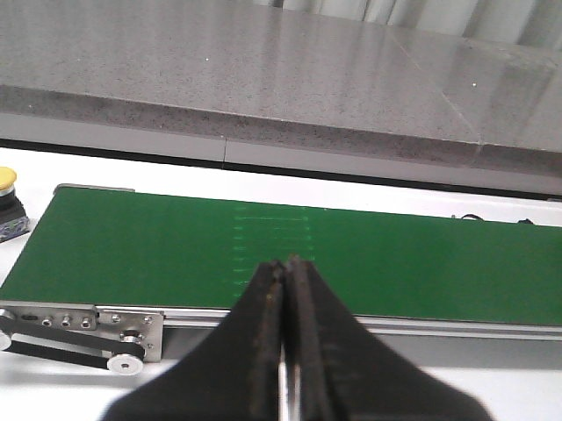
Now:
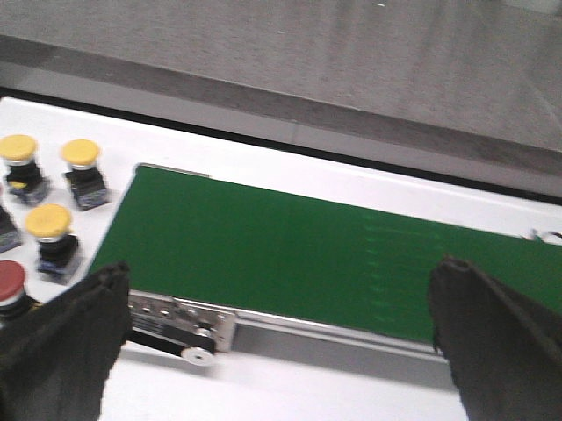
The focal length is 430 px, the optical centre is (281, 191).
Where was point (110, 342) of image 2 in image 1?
on the gripper
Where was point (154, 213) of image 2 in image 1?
[74, 228]
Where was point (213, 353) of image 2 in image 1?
[143, 362]
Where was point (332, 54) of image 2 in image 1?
[256, 76]
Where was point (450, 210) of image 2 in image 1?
[380, 209]
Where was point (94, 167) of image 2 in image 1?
[12, 192]
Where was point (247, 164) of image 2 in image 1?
[179, 183]
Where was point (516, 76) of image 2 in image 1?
[429, 86]
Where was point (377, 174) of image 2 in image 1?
[309, 183]
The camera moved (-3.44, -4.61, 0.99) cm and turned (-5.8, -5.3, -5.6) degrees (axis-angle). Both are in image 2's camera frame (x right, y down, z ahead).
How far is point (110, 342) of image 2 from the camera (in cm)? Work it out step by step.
Match in image 1: it moves with the camera, so can't triangulate
Depth ≈ 9.0 cm
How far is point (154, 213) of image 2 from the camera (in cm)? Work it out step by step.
Match in image 1: (74, 228)
Lens distortion: small
Corrected for the turn = (74, 228) rotated by (5.8, 5.3, 5.6) degrees = (121, 166)
Shift in y = 166 - 213 = -47 px
Pixels from centre = 166 - 191 = -25 px
Depth = (focal length · move down - pixels from centre · move ahead) / shift = (430 · (-4.61) - (-25) · 0.99) / (-47) = (-1982.3 - (-24.75)) / (-47) = -1957.55 / (-47) = 41.6 cm
